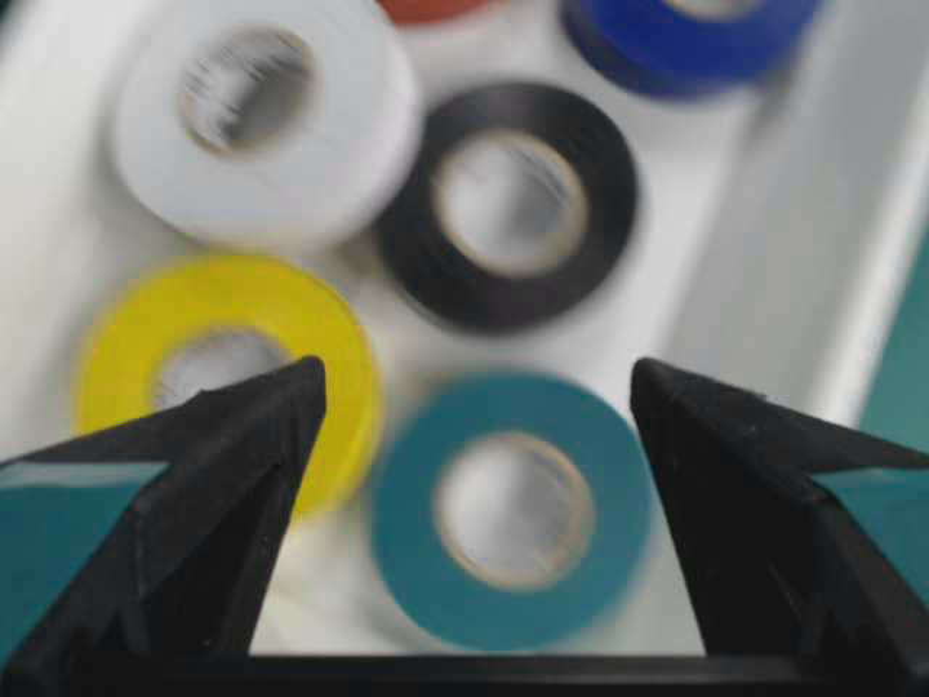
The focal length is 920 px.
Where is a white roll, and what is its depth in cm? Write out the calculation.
Pixel: (262, 115)
Edges: (113, 127), (421, 127)
Size in the image = 421 - 113 = 308 px
Actual size ≈ 8.3 cm
Depth = focal length * actual size / size in the image = 920 * 8.3 / 308 = 24.8 cm
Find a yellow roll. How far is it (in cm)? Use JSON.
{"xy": [217, 362], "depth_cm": 24.6}
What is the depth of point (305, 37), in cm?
23.7
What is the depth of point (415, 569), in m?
0.225
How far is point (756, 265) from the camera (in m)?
0.254
